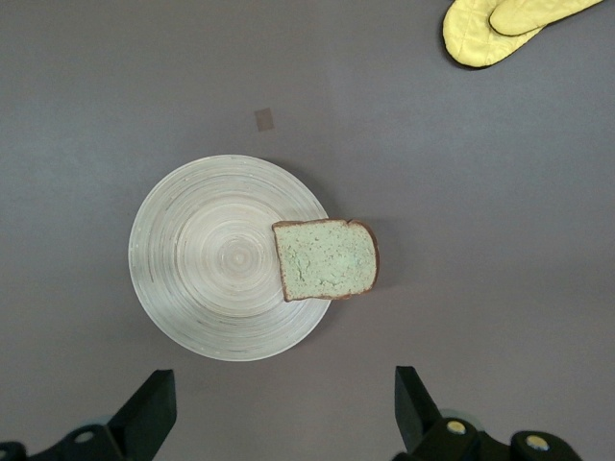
State the position of the bread relative to the fingertips of the gripper as x, y, z values in cm, with the camera axes being x forward, y right, z up. -> (34.1, 3.3, 2.8)
